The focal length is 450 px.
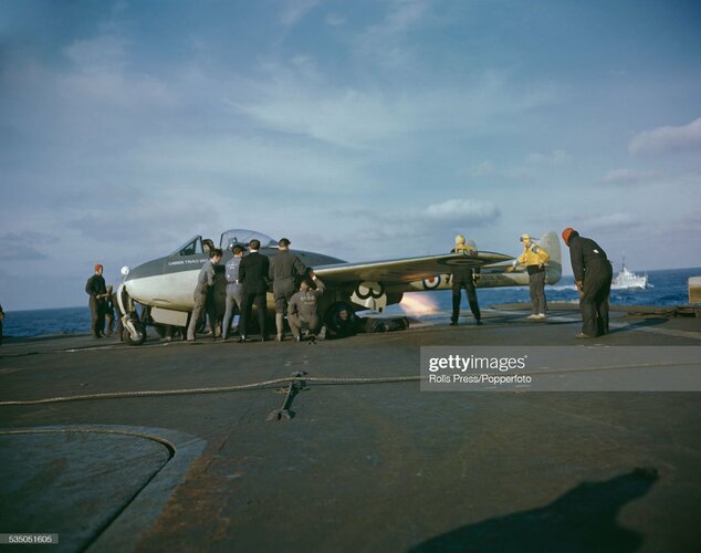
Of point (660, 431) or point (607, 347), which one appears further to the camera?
point (607, 347)

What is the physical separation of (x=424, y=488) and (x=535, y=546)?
605 mm

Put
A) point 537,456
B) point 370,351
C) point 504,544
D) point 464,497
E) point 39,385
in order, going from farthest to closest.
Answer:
point 370,351, point 39,385, point 537,456, point 464,497, point 504,544

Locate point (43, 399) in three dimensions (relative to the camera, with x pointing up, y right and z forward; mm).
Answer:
(-1218, -3031, 4426)

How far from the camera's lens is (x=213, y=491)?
6.91ft

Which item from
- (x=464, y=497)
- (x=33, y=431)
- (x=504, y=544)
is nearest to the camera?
(x=504, y=544)

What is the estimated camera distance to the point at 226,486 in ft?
7.12

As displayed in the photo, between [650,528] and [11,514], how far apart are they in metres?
2.59

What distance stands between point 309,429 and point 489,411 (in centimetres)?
137

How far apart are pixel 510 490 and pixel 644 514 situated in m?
0.50

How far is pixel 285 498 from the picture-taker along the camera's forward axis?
6.64ft

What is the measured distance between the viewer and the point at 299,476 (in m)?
2.28

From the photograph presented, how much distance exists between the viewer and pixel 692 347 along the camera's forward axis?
18.9 feet

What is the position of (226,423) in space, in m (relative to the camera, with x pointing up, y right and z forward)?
(-1.09, -0.93, 3.34)

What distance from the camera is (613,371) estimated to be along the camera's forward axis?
464 centimetres

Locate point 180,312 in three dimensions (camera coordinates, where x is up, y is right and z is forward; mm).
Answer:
(-870, -4108, 10844)

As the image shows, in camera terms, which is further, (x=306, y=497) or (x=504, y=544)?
(x=306, y=497)

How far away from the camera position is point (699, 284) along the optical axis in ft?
35.4

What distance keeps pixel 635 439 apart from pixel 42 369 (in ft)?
25.7

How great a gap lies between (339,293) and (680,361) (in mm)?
7539

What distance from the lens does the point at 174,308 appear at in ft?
34.8

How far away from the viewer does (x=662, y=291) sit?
72062 millimetres

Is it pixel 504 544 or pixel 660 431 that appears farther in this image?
pixel 660 431
